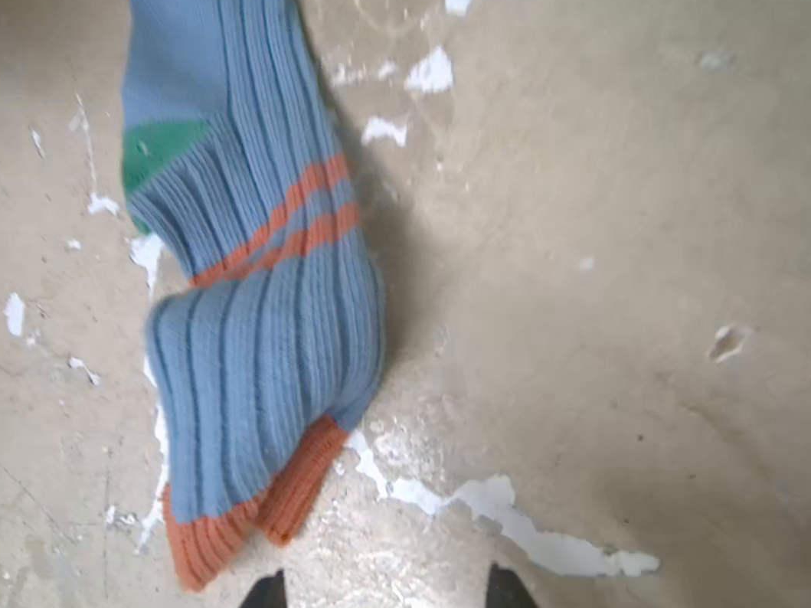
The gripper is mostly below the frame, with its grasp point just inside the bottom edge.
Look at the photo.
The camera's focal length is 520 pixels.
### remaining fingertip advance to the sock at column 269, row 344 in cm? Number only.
5.4

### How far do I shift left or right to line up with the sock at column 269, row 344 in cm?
left: 3.0

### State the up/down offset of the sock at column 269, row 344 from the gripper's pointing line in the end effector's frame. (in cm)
up: 2.1

